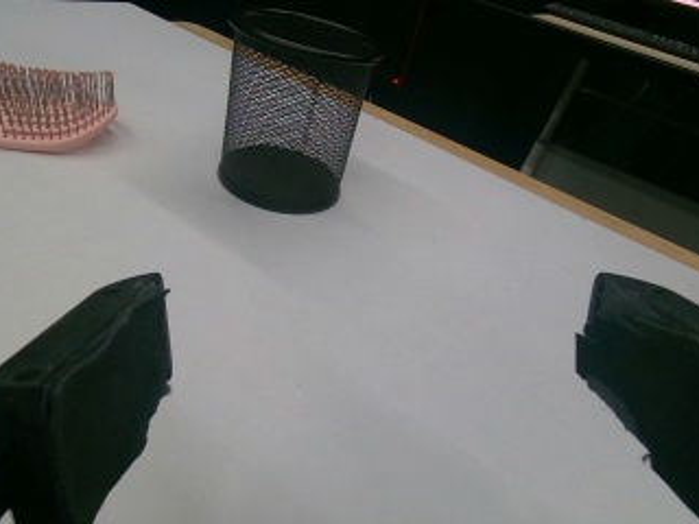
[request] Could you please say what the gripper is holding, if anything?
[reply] The gripper is not holding anything, as the space between its jaws is empty.
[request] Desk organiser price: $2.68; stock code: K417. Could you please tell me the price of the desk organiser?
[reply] The desk organiser's price is $2.68.
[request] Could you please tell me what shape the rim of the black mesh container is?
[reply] The rim of the black mesh container is round.
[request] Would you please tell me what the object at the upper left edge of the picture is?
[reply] It is a pink hairbrush with its bristles facing up.
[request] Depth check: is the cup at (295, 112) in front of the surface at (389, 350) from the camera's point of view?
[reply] no
